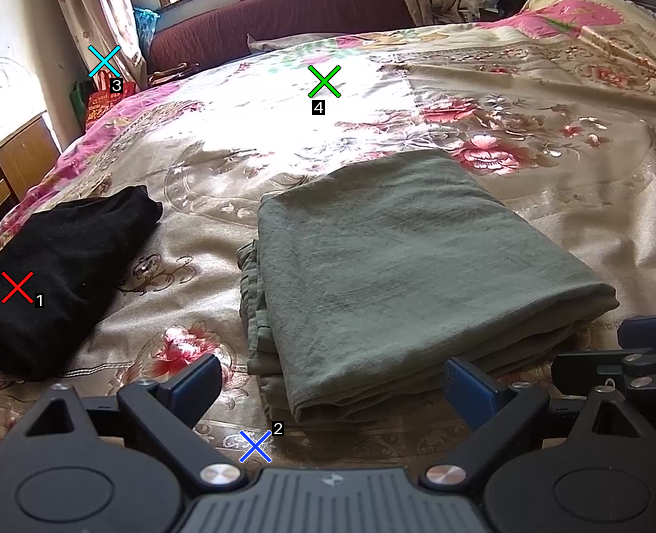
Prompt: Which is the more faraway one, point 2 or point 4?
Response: point 4

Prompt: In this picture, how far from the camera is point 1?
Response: roughly 0.312m

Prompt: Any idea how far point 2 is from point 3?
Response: roughly 2.564m

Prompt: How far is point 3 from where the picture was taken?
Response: roughly 1.867m

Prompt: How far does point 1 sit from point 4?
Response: roughly 0.662m

